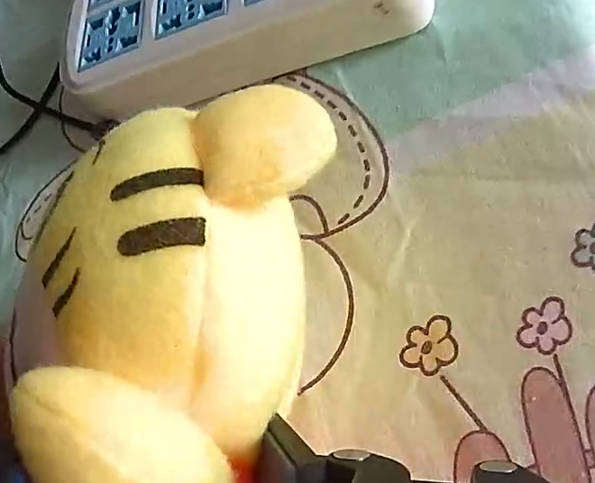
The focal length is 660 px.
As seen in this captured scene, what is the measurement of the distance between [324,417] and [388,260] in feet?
0.182

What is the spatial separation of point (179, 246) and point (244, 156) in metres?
0.020

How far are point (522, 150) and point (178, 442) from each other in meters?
0.163

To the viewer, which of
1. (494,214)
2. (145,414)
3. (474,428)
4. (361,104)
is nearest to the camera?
(145,414)

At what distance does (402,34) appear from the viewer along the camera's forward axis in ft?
0.833

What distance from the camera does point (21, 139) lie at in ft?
1.097

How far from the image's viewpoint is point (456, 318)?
0.682 ft

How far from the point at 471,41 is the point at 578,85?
4.6 centimetres

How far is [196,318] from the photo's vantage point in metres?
0.109

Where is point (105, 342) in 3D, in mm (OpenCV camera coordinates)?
(-32, 17, 110)

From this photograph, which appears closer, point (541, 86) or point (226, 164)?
point (226, 164)

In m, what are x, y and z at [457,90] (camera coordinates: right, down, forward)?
(0.060, -0.055, 0.240)

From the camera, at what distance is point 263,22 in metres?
0.249

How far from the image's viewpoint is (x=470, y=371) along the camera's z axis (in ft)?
0.655

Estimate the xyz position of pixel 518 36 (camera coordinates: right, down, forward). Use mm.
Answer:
(86, -76, 237)

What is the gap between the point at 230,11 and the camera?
257 millimetres

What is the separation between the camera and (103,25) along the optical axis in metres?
0.286

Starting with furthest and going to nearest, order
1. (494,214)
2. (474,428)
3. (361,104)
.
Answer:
(361,104) → (494,214) → (474,428)

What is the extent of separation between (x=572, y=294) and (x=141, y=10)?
20.9 cm

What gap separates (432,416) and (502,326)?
3.5 cm

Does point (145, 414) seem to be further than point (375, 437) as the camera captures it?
No

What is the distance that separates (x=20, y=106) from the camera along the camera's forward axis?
0.347 meters

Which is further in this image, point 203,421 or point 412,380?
point 412,380
